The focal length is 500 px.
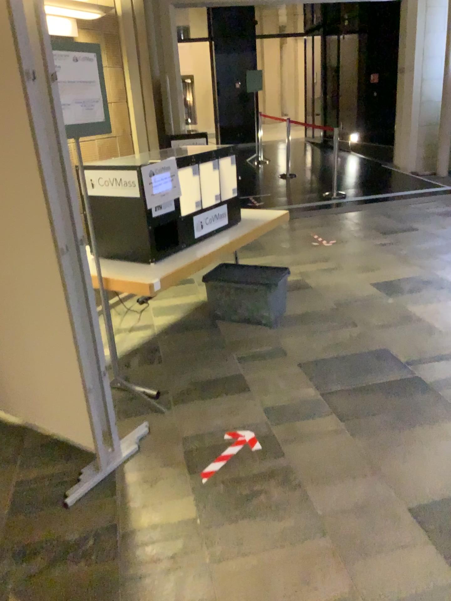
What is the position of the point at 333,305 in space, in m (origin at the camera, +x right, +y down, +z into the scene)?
(0.84, 0.09, 3.85)

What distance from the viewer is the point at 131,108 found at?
4102 mm

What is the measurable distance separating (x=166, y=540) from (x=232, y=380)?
3.85ft

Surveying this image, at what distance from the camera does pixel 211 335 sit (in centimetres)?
351

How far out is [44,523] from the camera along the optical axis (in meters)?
2.00

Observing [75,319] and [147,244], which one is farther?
[147,244]

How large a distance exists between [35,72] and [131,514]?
5.57 feet

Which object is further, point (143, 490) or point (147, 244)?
point (147, 244)

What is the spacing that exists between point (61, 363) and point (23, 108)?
102 centimetres

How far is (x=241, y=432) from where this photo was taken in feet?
8.10

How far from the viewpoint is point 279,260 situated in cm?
497

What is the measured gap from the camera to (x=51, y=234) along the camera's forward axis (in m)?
1.87

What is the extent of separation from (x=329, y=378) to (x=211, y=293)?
3.89 feet

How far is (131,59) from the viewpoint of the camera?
4.03 m

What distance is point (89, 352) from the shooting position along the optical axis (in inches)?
84.4

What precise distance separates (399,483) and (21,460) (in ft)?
5.59

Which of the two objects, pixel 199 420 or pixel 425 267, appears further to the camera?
pixel 425 267

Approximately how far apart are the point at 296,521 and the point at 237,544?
0.80 feet

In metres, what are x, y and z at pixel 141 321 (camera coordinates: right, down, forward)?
(-0.64, 0.21, 3.82)

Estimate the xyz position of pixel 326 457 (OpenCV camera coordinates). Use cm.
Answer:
(46, 73, 225)

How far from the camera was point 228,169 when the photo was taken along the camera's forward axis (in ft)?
10.9

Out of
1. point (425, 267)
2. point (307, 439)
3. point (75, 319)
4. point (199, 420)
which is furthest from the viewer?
point (425, 267)

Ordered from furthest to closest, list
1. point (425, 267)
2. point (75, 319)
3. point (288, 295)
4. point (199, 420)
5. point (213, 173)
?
point (425, 267)
point (288, 295)
point (213, 173)
point (199, 420)
point (75, 319)
